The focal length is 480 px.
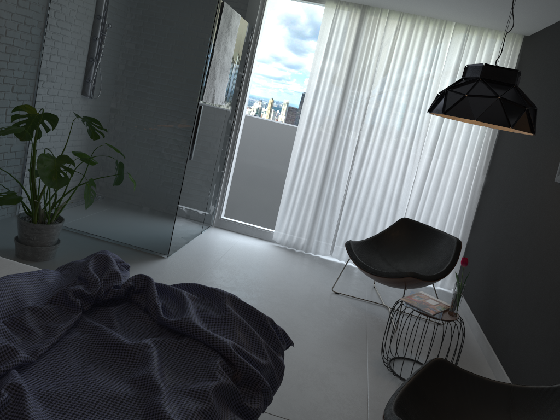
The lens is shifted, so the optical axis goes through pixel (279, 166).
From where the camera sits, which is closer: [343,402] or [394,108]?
[343,402]

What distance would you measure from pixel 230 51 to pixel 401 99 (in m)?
1.68

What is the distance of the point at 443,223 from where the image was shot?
4630mm

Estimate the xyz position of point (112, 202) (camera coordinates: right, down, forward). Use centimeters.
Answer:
(-138, 30, 399)

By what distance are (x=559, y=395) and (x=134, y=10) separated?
3637 mm

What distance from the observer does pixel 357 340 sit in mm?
3250

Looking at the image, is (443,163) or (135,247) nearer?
(135,247)

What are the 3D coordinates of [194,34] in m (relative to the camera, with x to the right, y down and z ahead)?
(-0.66, -1.02, 3.73)

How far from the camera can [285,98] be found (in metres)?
4.92

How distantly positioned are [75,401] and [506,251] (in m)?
3.14

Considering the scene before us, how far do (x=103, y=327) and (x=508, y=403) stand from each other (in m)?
1.70

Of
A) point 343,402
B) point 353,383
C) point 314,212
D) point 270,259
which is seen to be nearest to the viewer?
point 343,402

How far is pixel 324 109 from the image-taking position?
4.72m

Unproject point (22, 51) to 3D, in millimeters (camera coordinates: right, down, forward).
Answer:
(-2005, -896, 3757)

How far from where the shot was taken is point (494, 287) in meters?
3.62

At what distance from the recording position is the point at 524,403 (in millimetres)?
2041

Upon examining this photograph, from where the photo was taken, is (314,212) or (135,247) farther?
(314,212)

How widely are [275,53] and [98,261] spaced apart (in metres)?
3.36

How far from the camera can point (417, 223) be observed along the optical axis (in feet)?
13.7

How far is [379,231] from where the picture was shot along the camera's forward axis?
4.79m

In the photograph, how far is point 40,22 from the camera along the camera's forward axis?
3.88 meters

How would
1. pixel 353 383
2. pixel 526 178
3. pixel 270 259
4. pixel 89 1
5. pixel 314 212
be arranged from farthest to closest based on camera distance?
pixel 314 212
pixel 270 259
pixel 89 1
pixel 526 178
pixel 353 383

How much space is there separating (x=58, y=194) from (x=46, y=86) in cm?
91
